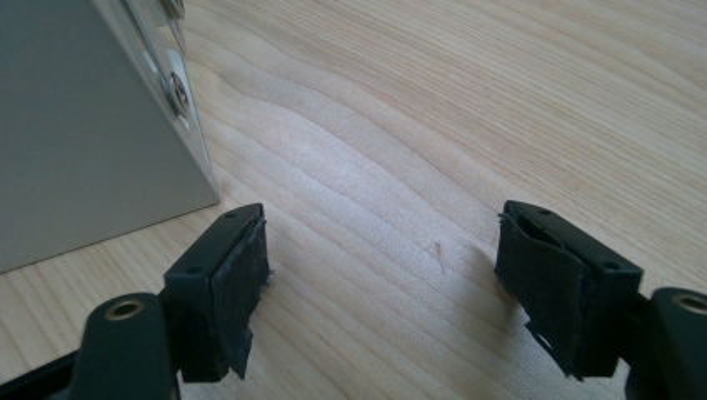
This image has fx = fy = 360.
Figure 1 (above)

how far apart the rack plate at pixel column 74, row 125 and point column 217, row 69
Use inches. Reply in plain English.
The Euclidean distance from the rack plate at pixel column 74, row 125 to point column 217, row 69 measures 3.6 inches.
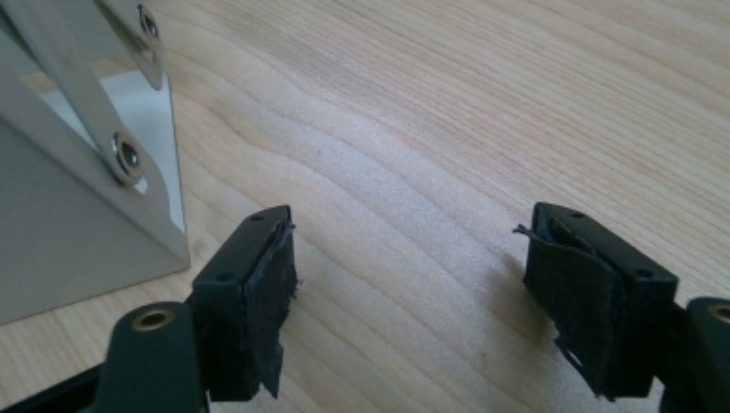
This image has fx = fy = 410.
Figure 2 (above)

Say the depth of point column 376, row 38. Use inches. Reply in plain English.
Relative to the camera, point column 376, row 38 sits at a depth of 6.1 inches.
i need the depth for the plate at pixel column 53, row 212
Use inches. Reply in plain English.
The plate at pixel column 53, row 212 lies at roughly 3.3 inches from the camera.
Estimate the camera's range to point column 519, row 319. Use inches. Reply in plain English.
From where the picture was taken, point column 519, row 319 is about 4.0 inches away.
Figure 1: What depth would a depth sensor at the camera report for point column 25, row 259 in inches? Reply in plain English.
The distance between the camera and point column 25, row 259 comes out to 4.1 inches.
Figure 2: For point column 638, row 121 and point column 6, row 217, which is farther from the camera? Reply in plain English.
Between point column 638, row 121 and point column 6, row 217, the one lying at greater depth is point column 638, row 121.
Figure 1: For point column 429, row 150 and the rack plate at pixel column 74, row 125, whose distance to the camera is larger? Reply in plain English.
For point column 429, row 150 versus the rack plate at pixel column 74, row 125, the deeper object is point column 429, row 150.
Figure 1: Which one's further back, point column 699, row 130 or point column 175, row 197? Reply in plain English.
Between point column 699, row 130 and point column 175, row 197, the one lying at greater depth is point column 699, row 130.
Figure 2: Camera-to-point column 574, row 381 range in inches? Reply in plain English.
The distance from the camera to point column 574, row 381 is 3.7 inches.
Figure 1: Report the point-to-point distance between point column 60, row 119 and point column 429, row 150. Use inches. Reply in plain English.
Measured point to point, point column 60, row 119 and point column 429, row 150 are 4.0 inches apart.
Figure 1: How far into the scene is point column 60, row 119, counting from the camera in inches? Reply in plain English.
The range from the camera to point column 60, row 119 is 2.5 inches.
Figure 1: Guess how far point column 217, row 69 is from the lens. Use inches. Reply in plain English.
The camera sees point column 217, row 69 at a depth of 5.9 inches.
